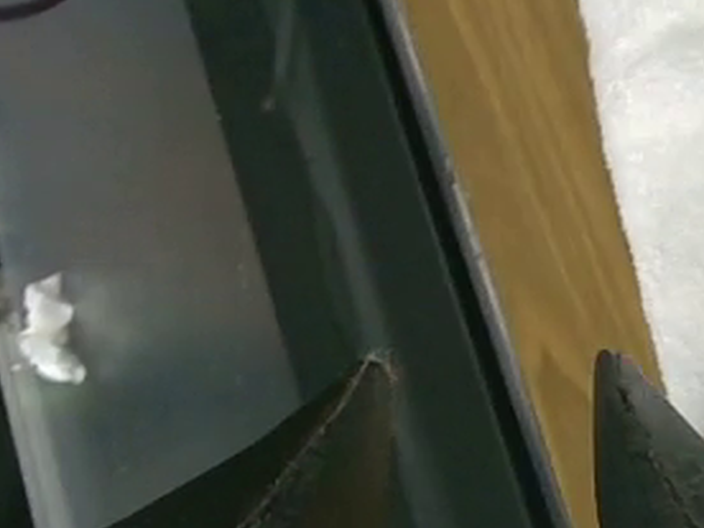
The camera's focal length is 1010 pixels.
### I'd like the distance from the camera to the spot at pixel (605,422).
Its depth is about 0.115 m.

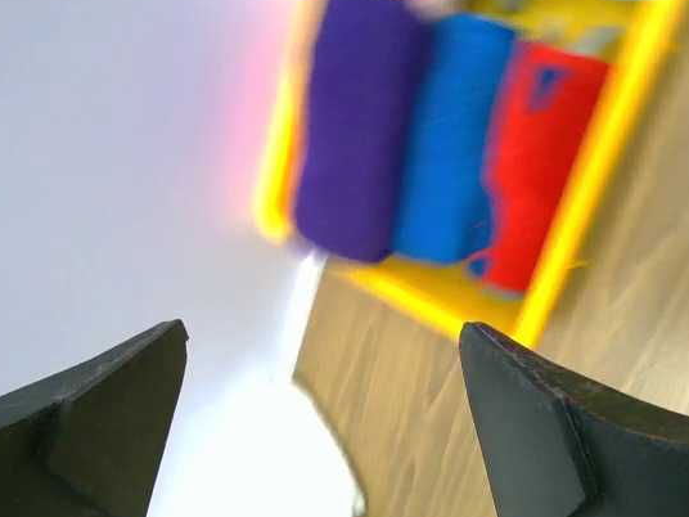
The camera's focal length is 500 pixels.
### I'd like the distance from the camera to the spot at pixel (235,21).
Its depth is about 0.334 m.

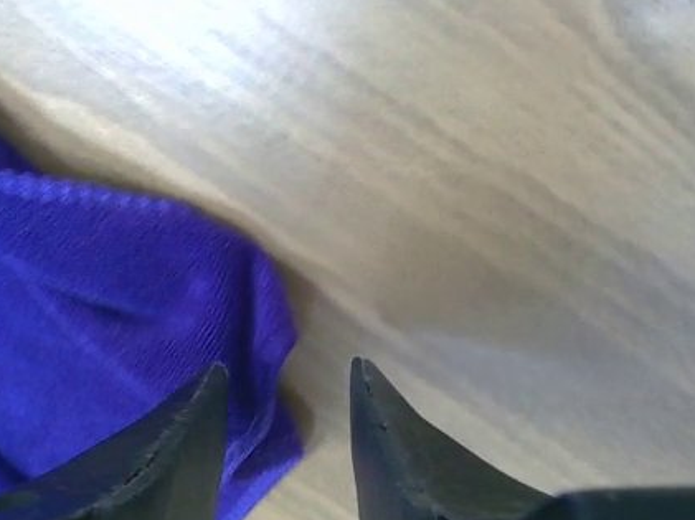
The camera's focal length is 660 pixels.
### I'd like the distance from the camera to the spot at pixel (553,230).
Its depth is about 0.142 m.

